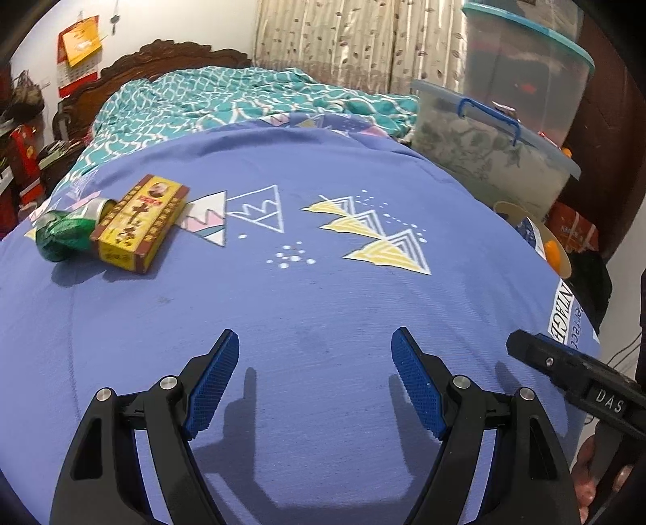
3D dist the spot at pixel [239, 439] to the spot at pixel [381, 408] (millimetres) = 81
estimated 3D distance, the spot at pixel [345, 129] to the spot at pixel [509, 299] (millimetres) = 492
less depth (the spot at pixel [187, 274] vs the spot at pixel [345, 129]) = spot at pixel [187, 274]
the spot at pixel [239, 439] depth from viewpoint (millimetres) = 104
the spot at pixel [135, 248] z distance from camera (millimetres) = 154
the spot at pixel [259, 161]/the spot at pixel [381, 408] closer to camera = spot at pixel [381, 408]
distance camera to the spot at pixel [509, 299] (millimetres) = 192
